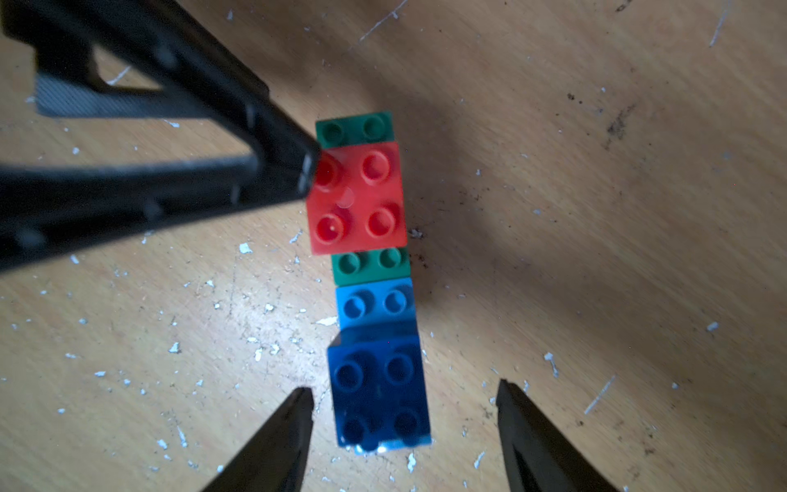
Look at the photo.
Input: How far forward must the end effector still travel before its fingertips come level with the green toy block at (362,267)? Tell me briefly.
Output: Looks like 32 mm.
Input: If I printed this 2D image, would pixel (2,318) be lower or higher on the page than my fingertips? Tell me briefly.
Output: In the 2D image, pixel (2,318) appears higher than the fingertips.
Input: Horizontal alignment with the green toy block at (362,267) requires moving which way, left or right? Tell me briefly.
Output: left
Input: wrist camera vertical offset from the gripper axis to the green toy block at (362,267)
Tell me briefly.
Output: That's 31 mm up, gripper frame.
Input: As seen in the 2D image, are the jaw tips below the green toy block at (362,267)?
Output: Yes.
